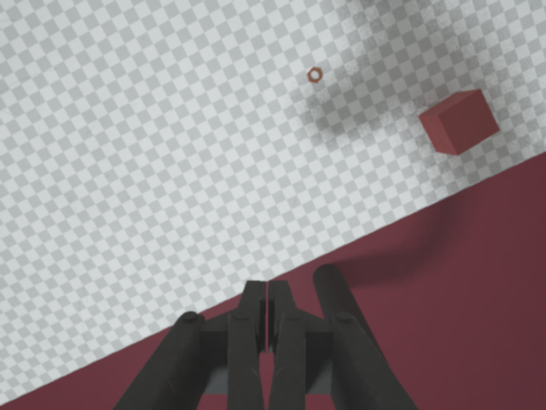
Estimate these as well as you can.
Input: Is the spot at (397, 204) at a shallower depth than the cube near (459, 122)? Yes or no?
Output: No
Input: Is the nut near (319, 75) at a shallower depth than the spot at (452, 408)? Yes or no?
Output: Yes
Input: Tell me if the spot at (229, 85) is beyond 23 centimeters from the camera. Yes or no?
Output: Yes
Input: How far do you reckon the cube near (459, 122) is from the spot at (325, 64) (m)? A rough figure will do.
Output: approx 0.13 meters
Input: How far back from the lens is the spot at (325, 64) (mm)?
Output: Around 339 millimeters.
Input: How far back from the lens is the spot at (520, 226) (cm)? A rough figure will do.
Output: Maybe 107 centimeters.
